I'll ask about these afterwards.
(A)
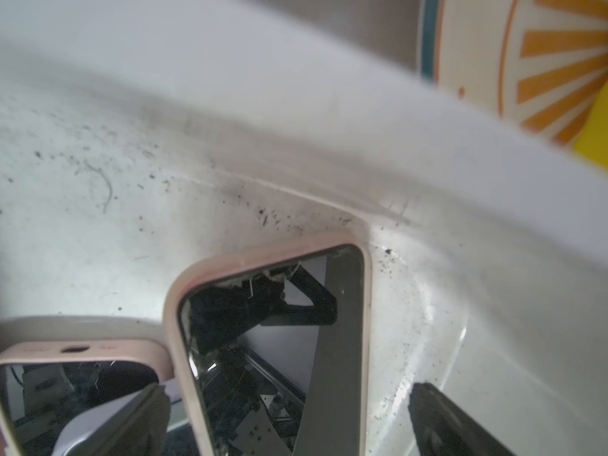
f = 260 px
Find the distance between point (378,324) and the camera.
Looks like 131 millimeters.
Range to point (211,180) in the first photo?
99 millimeters.
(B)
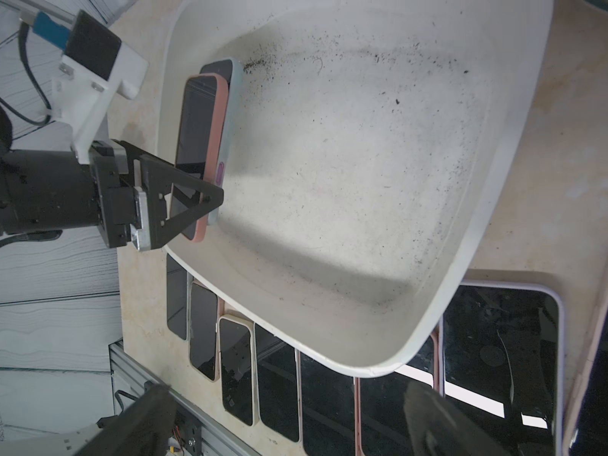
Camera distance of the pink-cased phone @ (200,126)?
The camera is 247 millimeters from the pink-cased phone @ (200,126).
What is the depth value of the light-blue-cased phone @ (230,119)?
Roughly 246 millimeters from the viewpoint.
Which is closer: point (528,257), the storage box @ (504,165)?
It looks like the storage box @ (504,165) is nearer.
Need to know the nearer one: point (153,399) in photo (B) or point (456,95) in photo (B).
Point (153,399) in photo (B) sits closer.
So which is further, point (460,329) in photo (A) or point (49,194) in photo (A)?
Point (460,329) in photo (A) is farther.
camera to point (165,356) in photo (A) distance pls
Depth: 121 millimeters.
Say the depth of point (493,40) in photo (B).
Roughly 188 millimeters.
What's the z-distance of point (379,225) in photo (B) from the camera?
The depth is 251 millimeters.
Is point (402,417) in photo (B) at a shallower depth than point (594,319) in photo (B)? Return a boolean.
false
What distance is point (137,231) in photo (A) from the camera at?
It's roughly 101 millimeters from the lens.
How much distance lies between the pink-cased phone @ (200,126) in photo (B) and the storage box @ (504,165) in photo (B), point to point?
Just about 240 millimeters.
